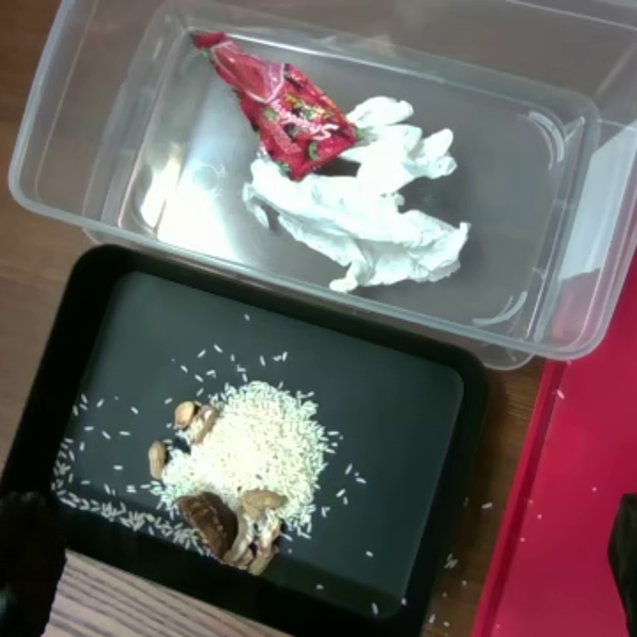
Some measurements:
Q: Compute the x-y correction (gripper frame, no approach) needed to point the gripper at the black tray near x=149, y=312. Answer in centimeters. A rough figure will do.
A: 13 centimeters to the left / 10 centimeters down
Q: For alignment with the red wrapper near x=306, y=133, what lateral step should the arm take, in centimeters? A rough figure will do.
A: 2 centimeters to the left
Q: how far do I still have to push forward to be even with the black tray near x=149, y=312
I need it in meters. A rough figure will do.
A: 0.28 meters
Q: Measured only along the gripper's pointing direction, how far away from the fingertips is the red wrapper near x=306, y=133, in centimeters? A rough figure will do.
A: 31 centimeters
